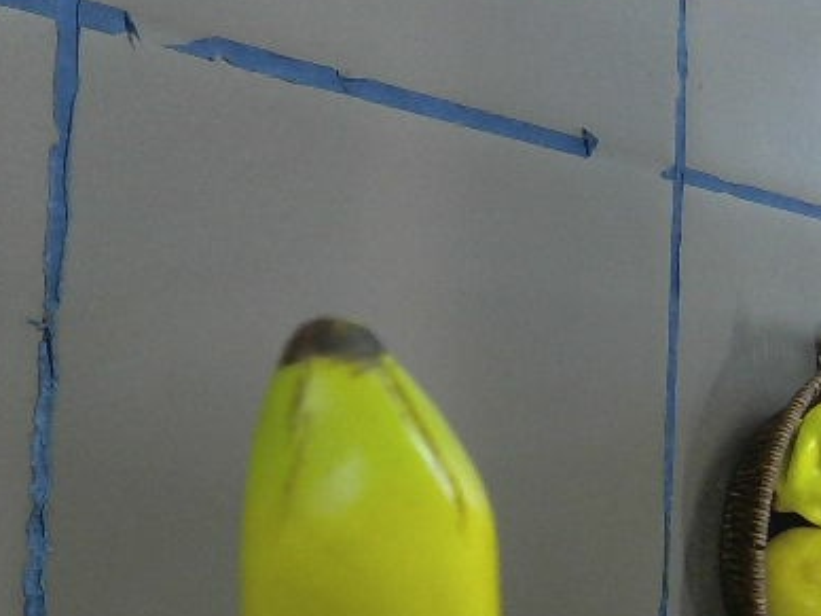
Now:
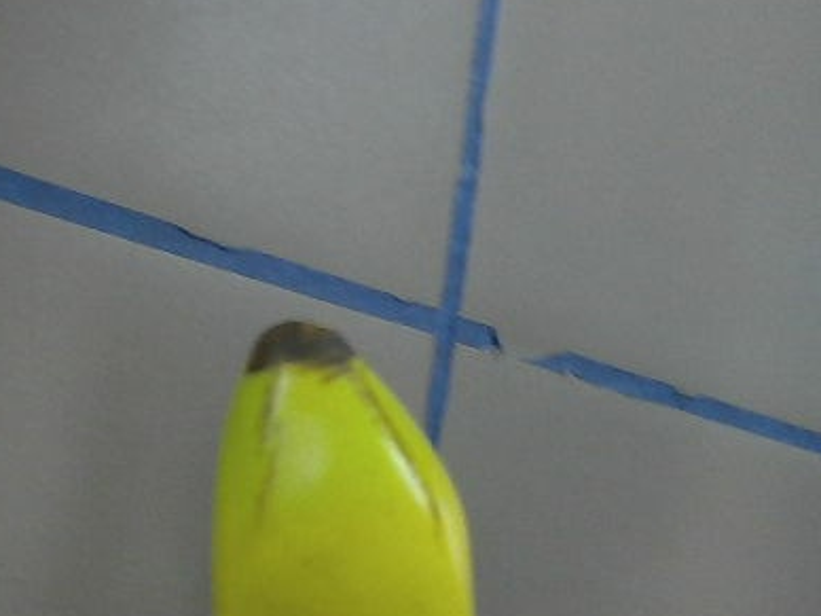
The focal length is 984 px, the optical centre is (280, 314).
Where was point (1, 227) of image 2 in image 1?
out of view
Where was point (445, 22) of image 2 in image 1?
out of view
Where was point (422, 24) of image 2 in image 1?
out of view
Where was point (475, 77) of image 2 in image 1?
out of view
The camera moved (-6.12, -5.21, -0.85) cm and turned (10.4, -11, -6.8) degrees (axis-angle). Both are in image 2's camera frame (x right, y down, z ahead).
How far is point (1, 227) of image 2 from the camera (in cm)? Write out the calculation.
Same point in image 1: out of view, so can't triangulate
Depth ≈ 30.1 cm
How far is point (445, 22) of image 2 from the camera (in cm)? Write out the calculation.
Same point in image 1: out of view, so can't triangulate
Depth ≈ 39.6 cm
